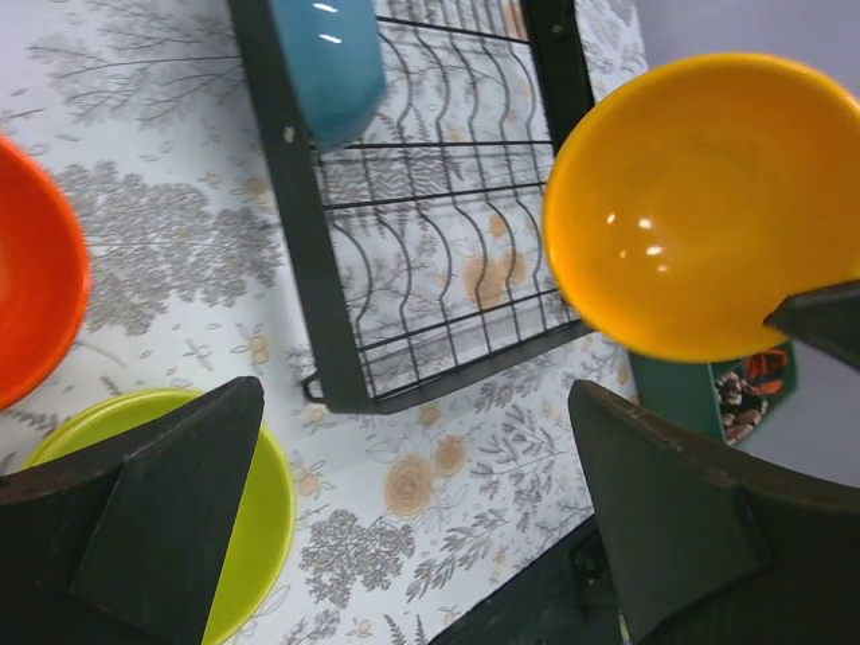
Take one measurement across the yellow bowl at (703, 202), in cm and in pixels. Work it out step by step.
Physical span ≈ 10.9 cm
Edge pixels: (702, 57), (702, 360)
Apparent span = 360 - 57 = 303 px
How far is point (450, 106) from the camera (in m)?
0.427
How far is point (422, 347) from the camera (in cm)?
38.5
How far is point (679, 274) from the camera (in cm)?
22.6
